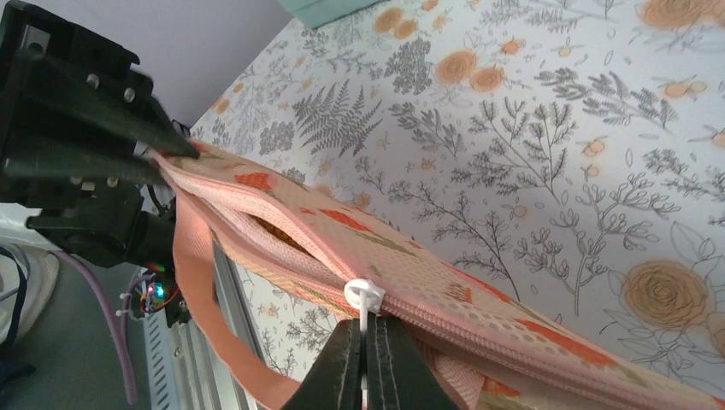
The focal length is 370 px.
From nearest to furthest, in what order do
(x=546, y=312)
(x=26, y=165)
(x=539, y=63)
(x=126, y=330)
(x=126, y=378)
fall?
1. (x=26, y=165)
2. (x=546, y=312)
3. (x=539, y=63)
4. (x=126, y=378)
5. (x=126, y=330)

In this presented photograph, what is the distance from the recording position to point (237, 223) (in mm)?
143

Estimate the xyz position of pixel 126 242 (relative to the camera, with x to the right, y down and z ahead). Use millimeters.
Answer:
(-250, 36, 384)

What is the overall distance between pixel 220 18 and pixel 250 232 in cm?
59.8

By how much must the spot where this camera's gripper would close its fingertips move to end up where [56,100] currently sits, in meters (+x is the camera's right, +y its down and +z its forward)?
(-0.141, -0.083, 0.070)

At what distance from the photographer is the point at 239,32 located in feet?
2.060

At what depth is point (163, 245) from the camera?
1.392 ft

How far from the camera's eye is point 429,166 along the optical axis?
331 millimetres

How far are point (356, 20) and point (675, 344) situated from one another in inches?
18.68

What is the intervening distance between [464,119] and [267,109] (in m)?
0.301

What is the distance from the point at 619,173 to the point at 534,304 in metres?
0.105

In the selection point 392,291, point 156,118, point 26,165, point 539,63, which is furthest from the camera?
point 539,63

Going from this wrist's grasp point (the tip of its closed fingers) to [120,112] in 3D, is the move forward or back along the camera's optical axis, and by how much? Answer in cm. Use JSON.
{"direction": "forward", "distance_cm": 7.6}

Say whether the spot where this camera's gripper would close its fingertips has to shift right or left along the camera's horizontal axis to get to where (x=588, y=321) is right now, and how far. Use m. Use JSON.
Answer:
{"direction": "right", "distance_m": 0.134}

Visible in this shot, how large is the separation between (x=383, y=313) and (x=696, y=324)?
20.5 cm

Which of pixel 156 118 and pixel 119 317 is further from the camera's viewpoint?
pixel 119 317

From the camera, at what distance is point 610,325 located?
0.703 feet

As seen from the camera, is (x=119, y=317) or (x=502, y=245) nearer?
(x=502, y=245)

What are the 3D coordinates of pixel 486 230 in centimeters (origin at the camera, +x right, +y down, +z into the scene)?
(9.2, 1.7, 27.8)

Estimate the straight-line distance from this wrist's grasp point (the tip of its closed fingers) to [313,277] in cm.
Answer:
3.0

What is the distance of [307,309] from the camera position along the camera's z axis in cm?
33.6

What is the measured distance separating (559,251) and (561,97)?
0.128 meters

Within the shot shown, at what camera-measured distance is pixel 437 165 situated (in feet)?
1.072

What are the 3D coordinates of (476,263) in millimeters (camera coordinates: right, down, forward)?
(83, 41, 271)

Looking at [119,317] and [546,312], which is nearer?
[546,312]

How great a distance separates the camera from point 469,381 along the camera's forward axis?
3.70 inches

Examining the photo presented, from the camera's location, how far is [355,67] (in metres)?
0.450
